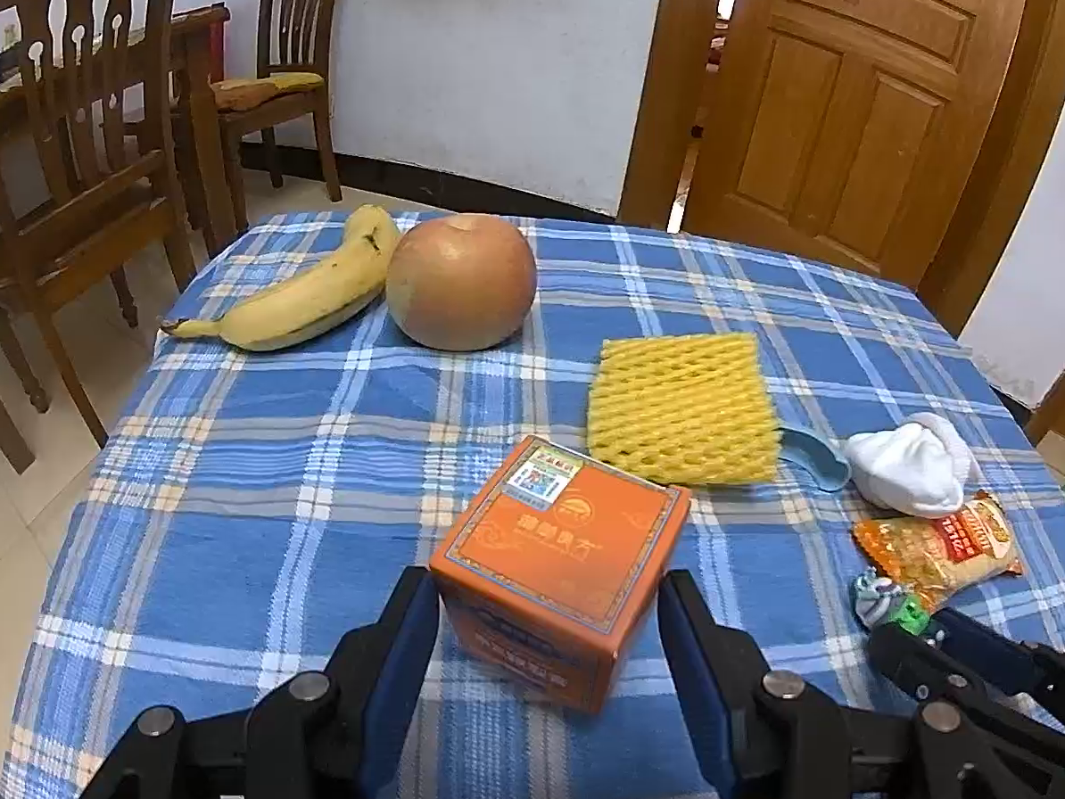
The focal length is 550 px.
[request] Using the banana as the baseline, is the orange box at 548,572 farther from the camera or closer to it?
[reply] Closer.
[request] Is the orange box at 548,572 under 0.02 m wide? True or false?
[reply] False.
[request] Should the banana go down or up in the frame in order to reach the orange snack wrapper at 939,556?
[reply] Down.
